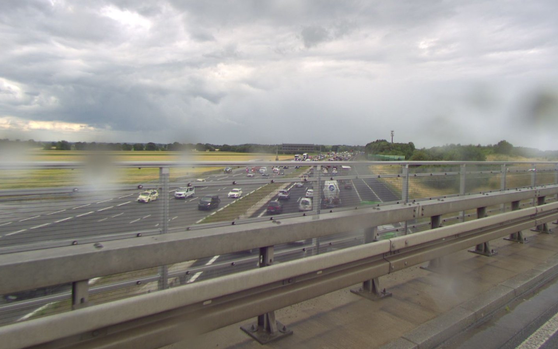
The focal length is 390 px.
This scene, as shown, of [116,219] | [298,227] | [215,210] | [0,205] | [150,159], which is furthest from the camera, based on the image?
[215,210]

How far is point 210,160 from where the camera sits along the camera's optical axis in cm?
374

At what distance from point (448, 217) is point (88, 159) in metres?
6.00

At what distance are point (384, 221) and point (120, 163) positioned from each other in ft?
99.6

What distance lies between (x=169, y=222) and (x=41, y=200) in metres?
45.4

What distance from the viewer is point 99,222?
148ft

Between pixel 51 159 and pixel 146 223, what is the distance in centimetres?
4518

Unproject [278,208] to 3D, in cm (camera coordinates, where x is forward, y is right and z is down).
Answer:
(5197, -11, 441)

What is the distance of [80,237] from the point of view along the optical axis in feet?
124

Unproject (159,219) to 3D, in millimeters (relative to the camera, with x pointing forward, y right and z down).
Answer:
(48321, -14877, 5300)

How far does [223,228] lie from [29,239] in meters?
17.9

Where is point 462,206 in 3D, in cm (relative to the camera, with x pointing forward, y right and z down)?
(494, 233, 38)

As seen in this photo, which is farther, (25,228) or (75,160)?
(25,228)

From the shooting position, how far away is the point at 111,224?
44391mm

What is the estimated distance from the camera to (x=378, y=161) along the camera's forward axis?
5.51m

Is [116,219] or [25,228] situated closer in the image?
[25,228]

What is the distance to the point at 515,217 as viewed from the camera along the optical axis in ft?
18.5

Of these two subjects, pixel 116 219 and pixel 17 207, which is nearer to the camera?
pixel 17 207

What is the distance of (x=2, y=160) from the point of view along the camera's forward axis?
2721 millimetres

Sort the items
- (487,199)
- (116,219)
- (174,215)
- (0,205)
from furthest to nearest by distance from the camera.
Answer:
(174,215) > (116,219) > (487,199) > (0,205)

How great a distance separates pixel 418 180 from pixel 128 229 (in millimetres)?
40931

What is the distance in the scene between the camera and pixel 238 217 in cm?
4499

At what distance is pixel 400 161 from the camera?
588 centimetres
